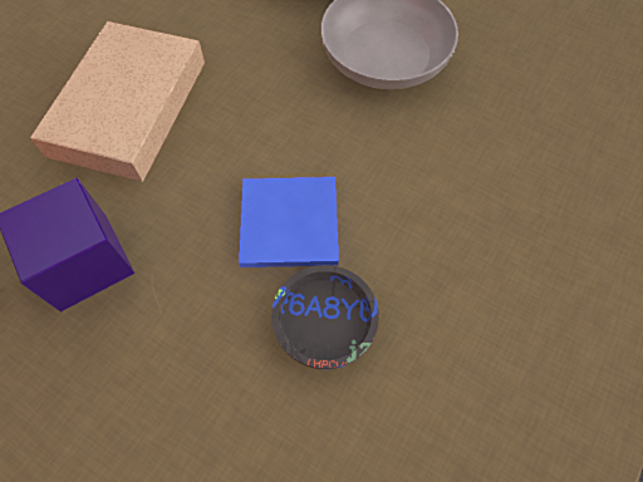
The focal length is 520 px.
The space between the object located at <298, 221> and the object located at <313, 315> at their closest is 0.5 cm.
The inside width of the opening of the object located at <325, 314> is 5.1 cm.
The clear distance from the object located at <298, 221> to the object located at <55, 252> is 6.2 cm.
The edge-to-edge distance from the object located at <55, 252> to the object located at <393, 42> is 18.0 cm.
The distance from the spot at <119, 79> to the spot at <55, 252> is 14.0 cm.
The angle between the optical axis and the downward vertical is 26°.
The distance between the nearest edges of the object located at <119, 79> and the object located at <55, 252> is 3.0 cm.
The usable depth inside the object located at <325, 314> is 0.9 cm.
